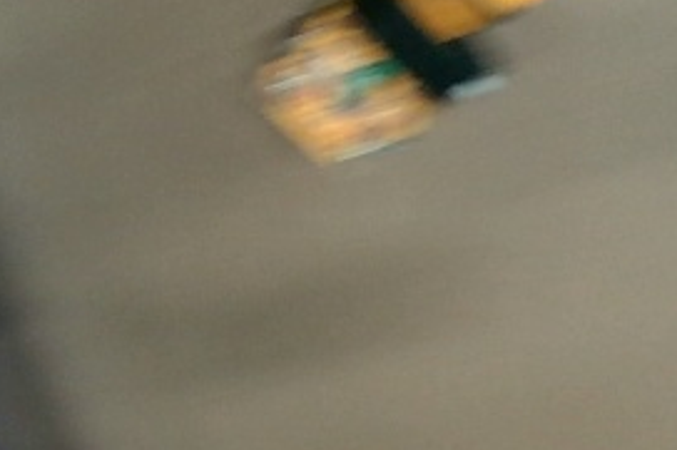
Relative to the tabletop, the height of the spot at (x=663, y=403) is 0 centimetres.
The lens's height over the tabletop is 24 centimetres.
